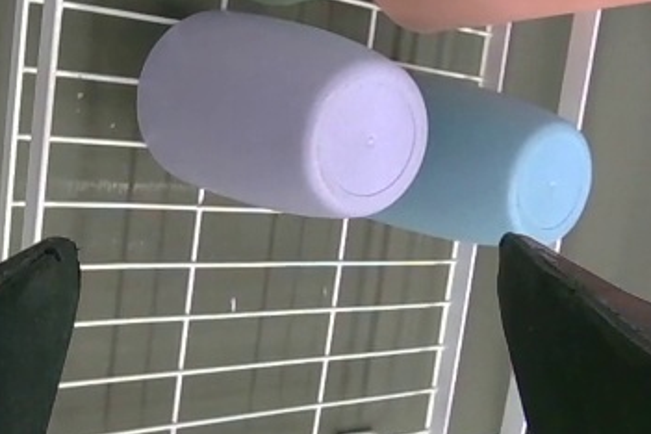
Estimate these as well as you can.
Okay, the blue cup at (507,167) versus the purple cup at (268,112): which one's closer to the camera?
Answer: purple cup
How wide is the purple cup at (268,112), so I know how far to open the claw, in millimetres? Leave out the unit.
Answer: 63
distance the purple cup at (268,112) and the dish rack at (260,349)
(Unit: millimetres) Leave out the unit.
Answer: 219
Say the depth of the dish rack. (Unit: millimetres) Leave out the unit.
Answer: 412
